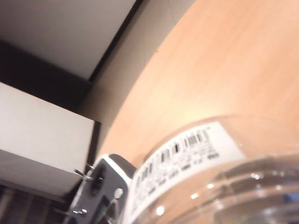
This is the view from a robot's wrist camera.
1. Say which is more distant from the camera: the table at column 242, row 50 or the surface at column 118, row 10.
The surface at column 118, row 10.
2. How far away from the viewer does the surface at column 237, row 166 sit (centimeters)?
About 7.7 cm.
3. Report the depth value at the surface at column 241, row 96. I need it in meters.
About 0.270 m.
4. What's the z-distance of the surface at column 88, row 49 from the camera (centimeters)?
About 482.1 cm.
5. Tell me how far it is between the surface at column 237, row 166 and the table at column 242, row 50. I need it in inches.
About 10.1 in.
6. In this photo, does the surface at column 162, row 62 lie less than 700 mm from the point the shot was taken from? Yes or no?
Yes.
